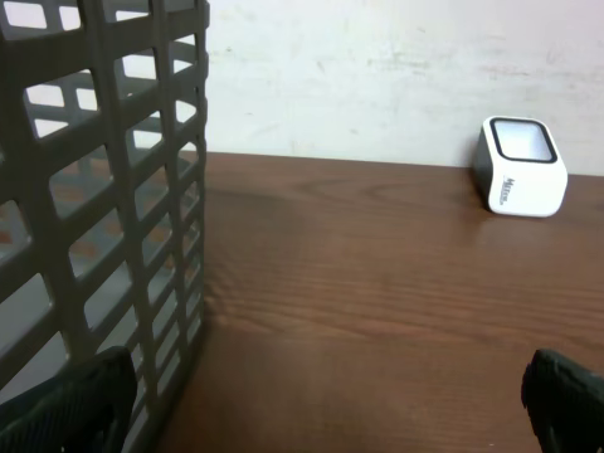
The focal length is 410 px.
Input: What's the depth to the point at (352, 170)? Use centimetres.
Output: 58cm or so.
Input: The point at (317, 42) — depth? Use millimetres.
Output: Close to 528mm.
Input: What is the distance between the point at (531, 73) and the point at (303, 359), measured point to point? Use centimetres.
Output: ~48cm
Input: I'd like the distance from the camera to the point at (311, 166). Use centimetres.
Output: Maybe 59cm.
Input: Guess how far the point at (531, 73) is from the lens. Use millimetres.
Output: It's about 524mm away.
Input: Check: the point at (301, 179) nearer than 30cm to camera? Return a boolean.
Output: false
